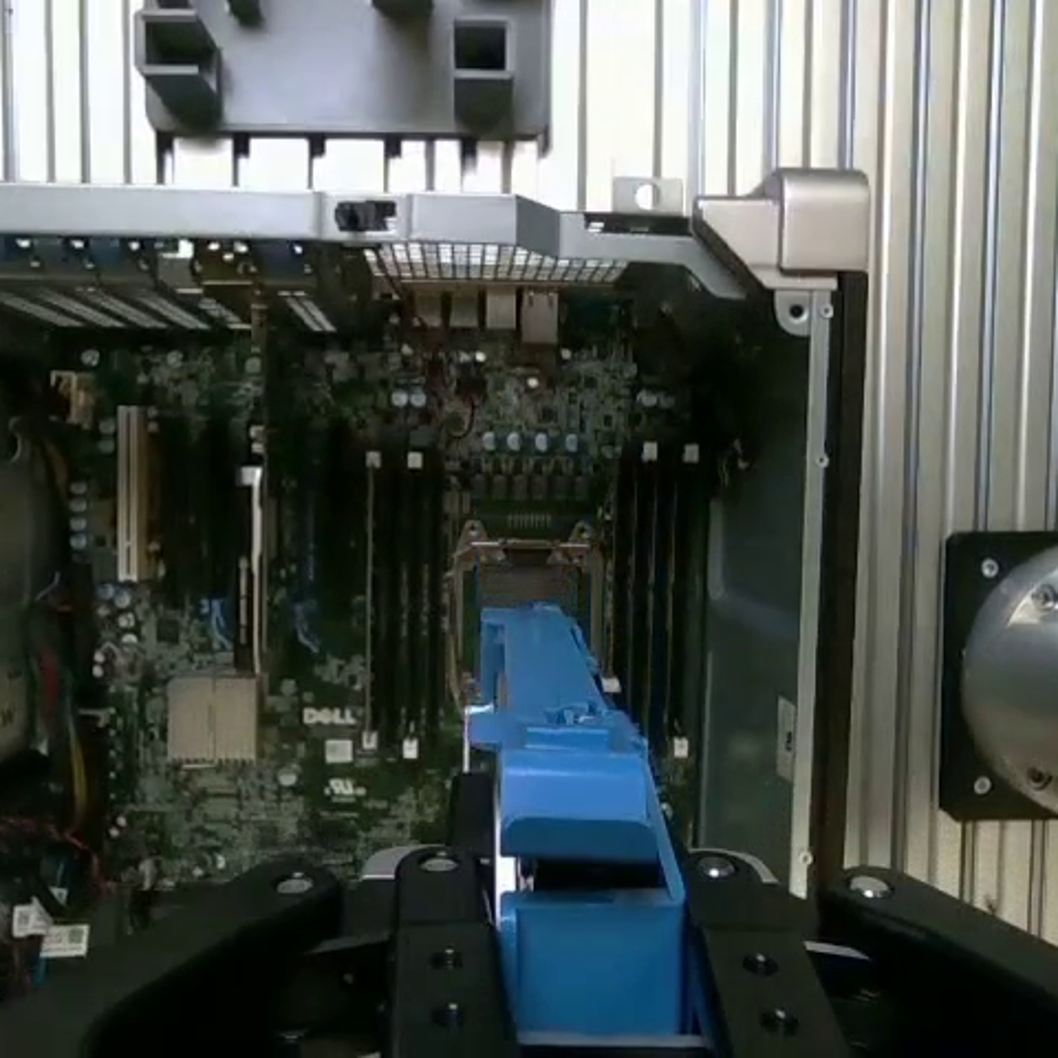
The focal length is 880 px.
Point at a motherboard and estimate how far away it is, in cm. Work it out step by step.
Position in the image: (307, 508)
Opposite edges: (93, 609), (699, 556)
Size in pixels = √((699 - 93)² + (609 - 556)²) = 608 px
True size ≈ 30.3 cm
Depth = focal length · true size / size in pixels = 880 · 30.3 / 608 = 43.9 cm
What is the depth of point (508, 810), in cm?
11.4
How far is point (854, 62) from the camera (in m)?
0.464
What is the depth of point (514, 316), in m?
0.422
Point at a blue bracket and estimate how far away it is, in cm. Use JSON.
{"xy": [596, 957], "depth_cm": 10.3}
